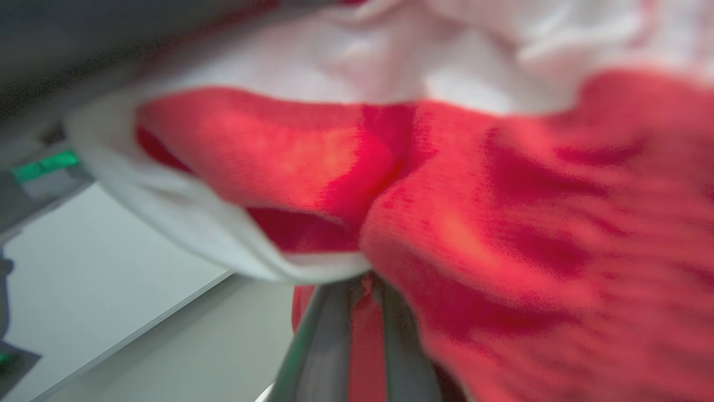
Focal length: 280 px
### What's the distance to pixel (230, 383) from the camera position? Round it. Spell it out.
twenty inches

### Tell me the distance from the viewpoint to pixel (156, 261). Round it. Spell it out.
twenty-one inches

### Next, the distance between pixel (153, 373) and pixel (142, 383). Round it. Spell it out.
one inch

### Any idea how far pixel (156, 261) is from pixel (181, 380)? Round it. Spell it out.
nine inches

### How far off is pixel (183, 365) from pixel (230, 383)? Round it. Spell it out.
four inches

### what is distance of pixel (142, 383) to the camera
Round it. Spell it out.
twenty inches

### Tell me the distance from the viewpoint to pixel (160, 320). Round it. Spell it out.
twenty-three inches

### What depth does the camera see pixel (183, 365) at? Round it. Spell it out.
twenty-one inches

